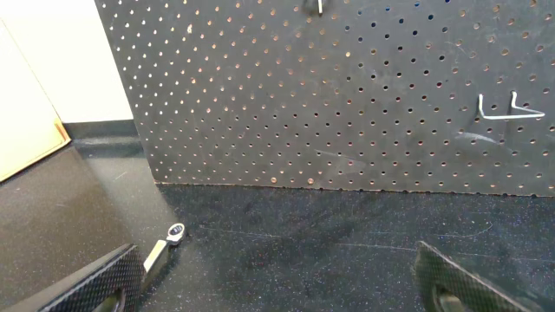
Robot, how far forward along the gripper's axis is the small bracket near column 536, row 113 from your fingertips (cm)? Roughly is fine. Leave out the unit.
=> 21
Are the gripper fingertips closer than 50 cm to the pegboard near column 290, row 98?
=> yes
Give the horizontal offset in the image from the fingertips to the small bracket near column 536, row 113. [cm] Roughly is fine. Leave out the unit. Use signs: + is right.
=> 24
